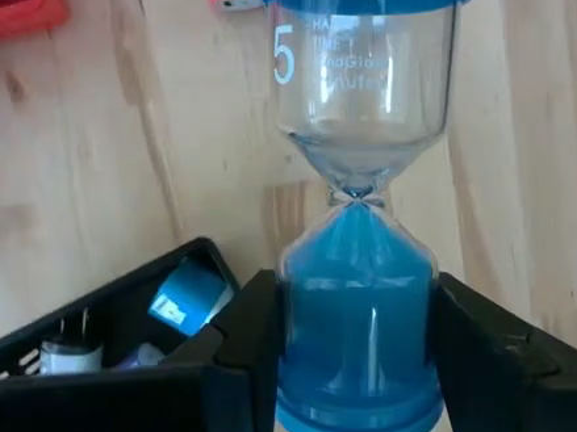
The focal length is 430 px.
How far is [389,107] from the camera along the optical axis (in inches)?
3.13

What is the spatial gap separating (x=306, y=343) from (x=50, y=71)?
256 mm

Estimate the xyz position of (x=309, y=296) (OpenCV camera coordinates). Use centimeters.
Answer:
(0.4, 1.6, 8.4)

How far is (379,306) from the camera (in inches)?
3.14

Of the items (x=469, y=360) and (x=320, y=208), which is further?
(x=320, y=208)

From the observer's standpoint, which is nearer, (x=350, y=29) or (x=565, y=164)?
(x=350, y=29)

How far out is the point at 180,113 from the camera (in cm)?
26.9

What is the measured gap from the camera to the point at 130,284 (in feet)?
0.876

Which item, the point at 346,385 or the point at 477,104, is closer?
the point at 346,385

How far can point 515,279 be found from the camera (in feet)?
0.944

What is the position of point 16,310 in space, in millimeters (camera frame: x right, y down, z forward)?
(-173, 61, 288)

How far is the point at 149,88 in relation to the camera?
266mm

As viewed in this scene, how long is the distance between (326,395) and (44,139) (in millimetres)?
257

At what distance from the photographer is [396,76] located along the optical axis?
0.078 meters

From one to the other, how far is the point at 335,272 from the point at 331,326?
0.010 meters

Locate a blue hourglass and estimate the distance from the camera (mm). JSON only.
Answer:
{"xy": [360, 239], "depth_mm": 83}

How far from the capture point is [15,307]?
287 mm

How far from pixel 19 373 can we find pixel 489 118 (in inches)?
12.84

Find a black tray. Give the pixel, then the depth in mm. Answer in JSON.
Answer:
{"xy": [107, 330], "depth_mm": 284}
